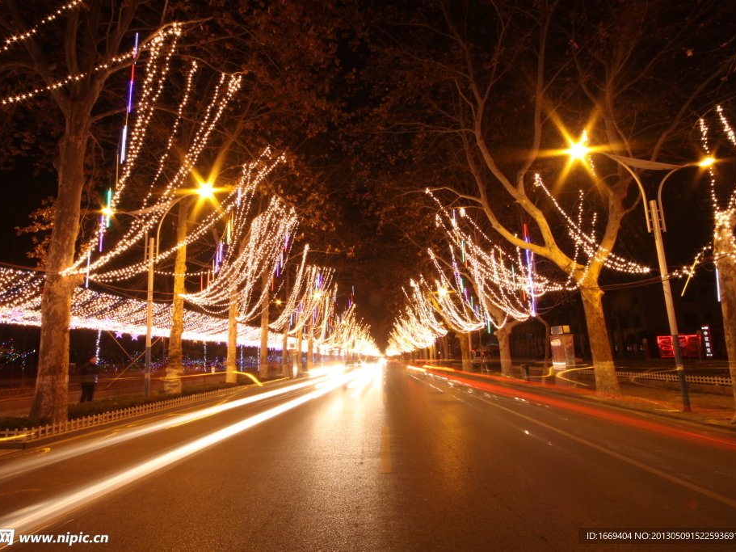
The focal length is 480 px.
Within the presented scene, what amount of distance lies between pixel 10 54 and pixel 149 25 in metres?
4.51

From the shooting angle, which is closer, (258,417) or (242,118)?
(258,417)

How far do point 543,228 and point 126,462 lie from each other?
1752 centimetres

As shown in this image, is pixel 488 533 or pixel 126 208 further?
pixel 126 208

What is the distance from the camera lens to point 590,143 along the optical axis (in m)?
20.7

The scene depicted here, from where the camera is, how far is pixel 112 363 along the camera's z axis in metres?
43.4

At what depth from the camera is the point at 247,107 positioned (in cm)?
1816

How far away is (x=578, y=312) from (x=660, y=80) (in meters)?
40.1

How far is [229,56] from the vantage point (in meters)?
15.8

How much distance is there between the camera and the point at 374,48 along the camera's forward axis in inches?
756

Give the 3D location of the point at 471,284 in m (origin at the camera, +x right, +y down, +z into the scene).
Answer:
(9.32, 0.73, 43.58)

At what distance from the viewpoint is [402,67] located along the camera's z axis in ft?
65.8

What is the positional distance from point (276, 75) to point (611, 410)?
1464cm

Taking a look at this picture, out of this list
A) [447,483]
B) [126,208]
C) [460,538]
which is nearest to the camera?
[460,538]

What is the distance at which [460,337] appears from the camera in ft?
175

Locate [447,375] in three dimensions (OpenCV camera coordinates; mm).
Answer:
(6774, 8546, 41329)

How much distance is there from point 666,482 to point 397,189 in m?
20.2

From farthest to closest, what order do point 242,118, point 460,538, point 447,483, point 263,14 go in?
point 242,118 → point 263,14 → point 447,483 → point 460,538

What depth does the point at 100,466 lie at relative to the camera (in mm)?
7225

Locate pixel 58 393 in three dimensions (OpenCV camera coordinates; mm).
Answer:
(-7626, 2885, 11495)

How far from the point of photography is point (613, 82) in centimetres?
1807

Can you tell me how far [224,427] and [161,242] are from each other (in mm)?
23535

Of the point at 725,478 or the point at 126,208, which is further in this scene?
the point at 126,208
